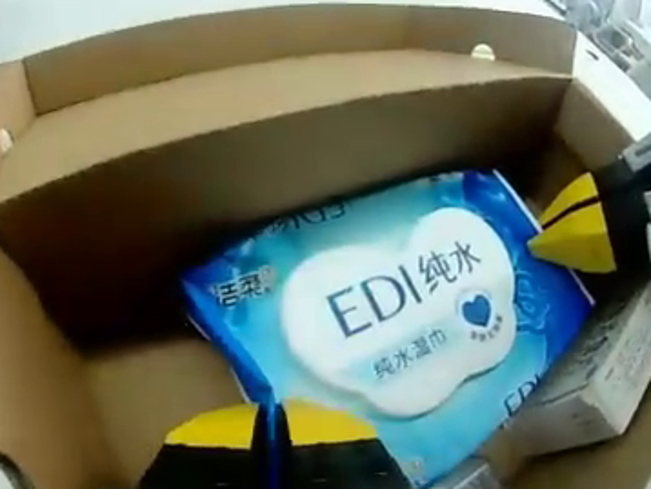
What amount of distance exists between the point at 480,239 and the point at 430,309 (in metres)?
0.048

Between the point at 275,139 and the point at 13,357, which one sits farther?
the point at 275,139

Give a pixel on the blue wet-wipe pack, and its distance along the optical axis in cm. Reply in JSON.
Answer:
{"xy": [397, 319], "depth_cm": 14.0}

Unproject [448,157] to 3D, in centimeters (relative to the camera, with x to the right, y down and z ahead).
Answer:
(5.9, -4.0, 17.2)

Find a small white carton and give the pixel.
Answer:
(606,373)

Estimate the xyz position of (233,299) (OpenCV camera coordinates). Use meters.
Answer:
(-0.032, 0.019, 0.130)

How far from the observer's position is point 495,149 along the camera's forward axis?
0.624 ft

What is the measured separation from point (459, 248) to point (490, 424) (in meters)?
0.076

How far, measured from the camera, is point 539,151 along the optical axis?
0.715ft

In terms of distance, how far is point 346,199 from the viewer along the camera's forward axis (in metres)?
0.157

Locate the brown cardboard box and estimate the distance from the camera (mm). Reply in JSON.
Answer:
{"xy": [42, 346], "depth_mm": 89}

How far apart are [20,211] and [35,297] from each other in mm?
33

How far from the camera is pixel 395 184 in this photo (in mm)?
168

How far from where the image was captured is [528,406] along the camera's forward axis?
139 millimetres

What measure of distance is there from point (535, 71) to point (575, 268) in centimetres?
10.4

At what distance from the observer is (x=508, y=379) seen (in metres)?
0.139

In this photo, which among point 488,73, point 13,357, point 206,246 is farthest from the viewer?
point 488,73

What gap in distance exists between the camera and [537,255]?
17.0 centimetres

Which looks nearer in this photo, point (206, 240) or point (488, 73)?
point (206, 240)

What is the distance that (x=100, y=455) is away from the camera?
9.9 centimetres
